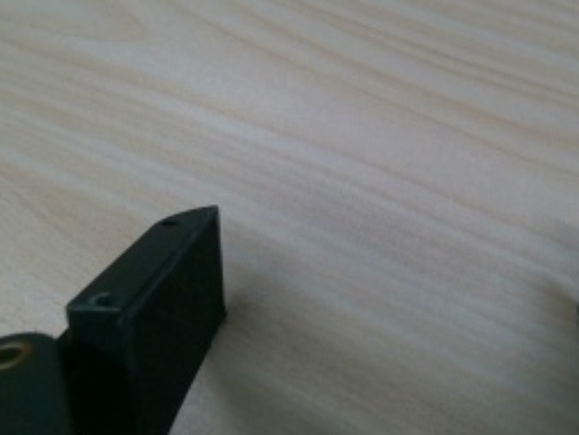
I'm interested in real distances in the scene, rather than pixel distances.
The distance of the spot at pixel (474, 272) from the spot at pixel (442, 339) is about 1.7 centimeters.
Weighing the spot at pixel (456, 337) against the spot at pixel (564, 113) for camera distance, the nearer is the spot at pixel (456, 337).
The camera sees the spot at pixel (474, 272) at a depth of 10.4 centimeters.
In this image, the depth of the spot at pixel (488, 90) is roughly 12.7 centimeters.
From the spot at pixel (564, 113) to the spot at pixel (456, 337) it is 6.7 centimeters.
